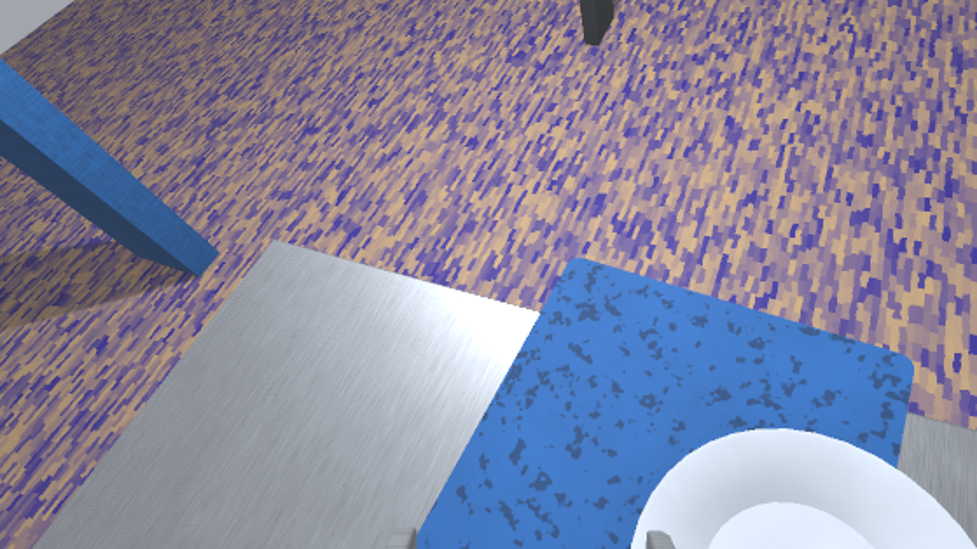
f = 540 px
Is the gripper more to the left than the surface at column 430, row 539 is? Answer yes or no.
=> No.
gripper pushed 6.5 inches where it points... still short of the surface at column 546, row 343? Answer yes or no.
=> Yes.
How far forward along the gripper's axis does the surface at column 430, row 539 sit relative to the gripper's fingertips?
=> Approximately 8 inches.
